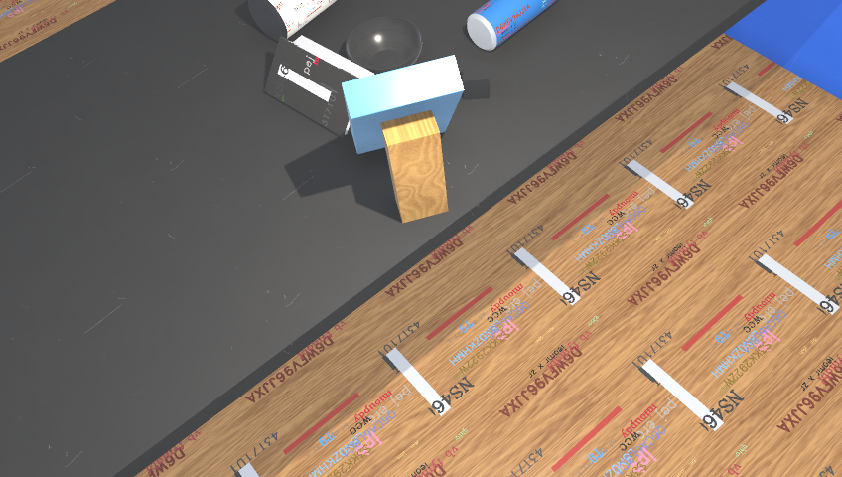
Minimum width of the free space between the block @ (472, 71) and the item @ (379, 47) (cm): 5.9
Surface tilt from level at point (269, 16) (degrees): 89
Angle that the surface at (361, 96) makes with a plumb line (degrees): 57
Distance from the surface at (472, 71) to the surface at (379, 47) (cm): 15.1
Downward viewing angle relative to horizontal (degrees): 55
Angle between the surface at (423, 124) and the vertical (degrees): 90
